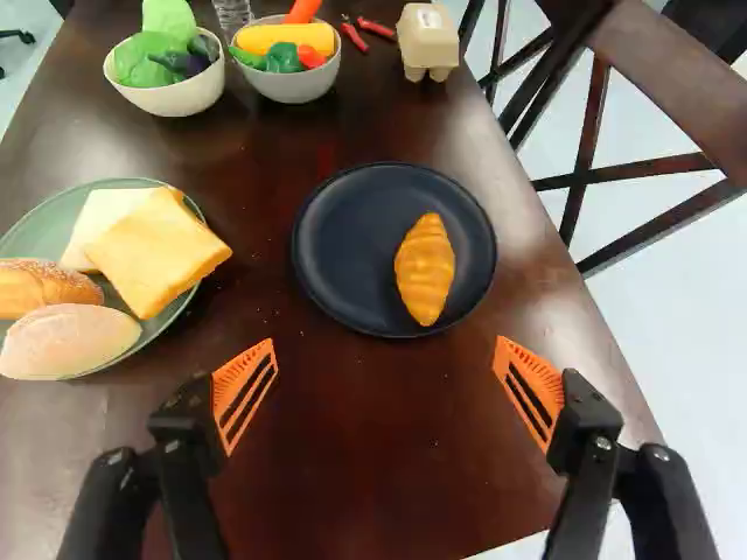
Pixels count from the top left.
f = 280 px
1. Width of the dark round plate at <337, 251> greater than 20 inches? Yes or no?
no
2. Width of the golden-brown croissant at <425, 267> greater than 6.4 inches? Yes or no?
no
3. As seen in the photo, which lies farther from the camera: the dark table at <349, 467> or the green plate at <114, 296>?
the green plate
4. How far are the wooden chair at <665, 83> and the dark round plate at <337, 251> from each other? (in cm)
roughly 55.6 centimeters
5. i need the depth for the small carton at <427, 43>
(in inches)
roughly 17.7 inches
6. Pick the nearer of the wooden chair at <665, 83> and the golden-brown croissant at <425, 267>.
the golden-brown croissant
